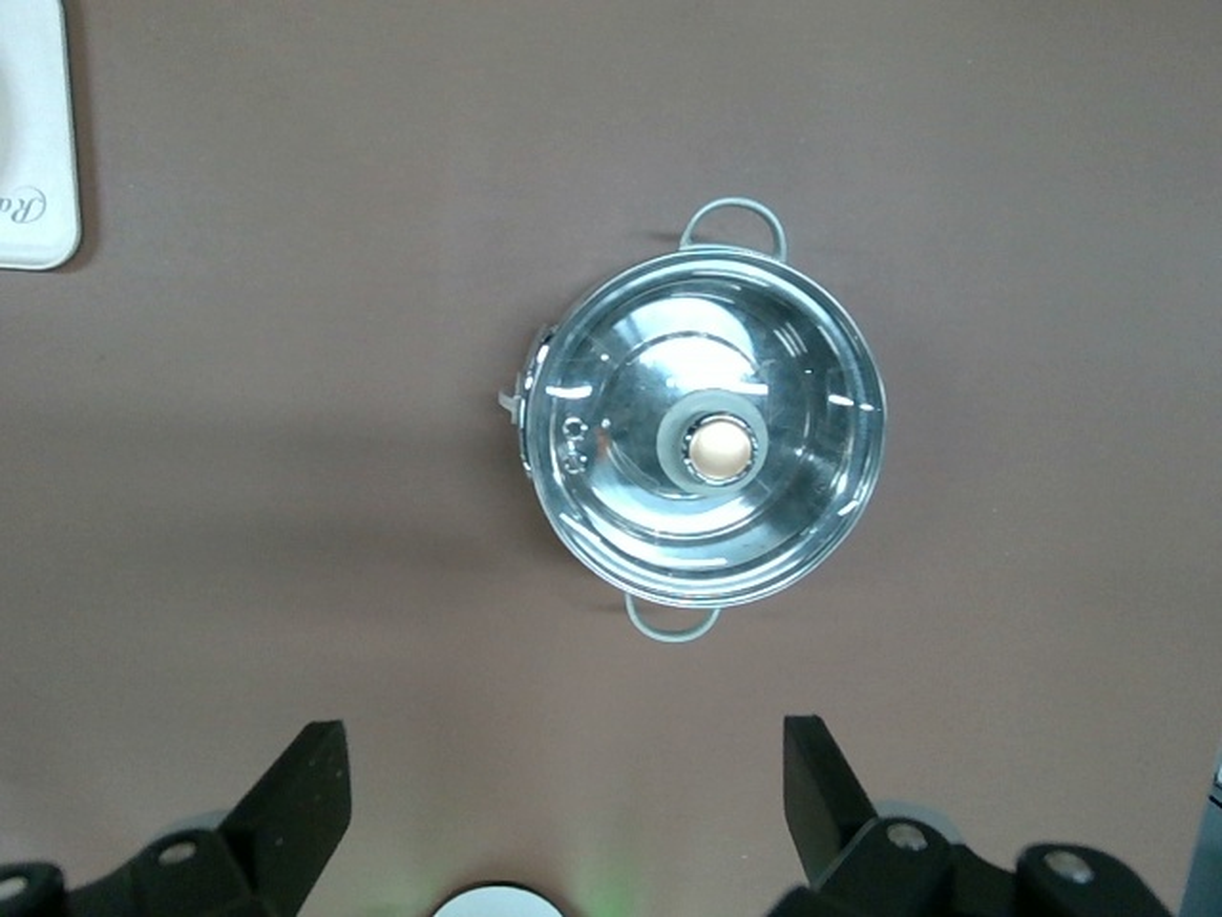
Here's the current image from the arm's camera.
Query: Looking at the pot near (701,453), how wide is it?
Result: The real width of the pot near (701,453) is roughly 0.244 m.
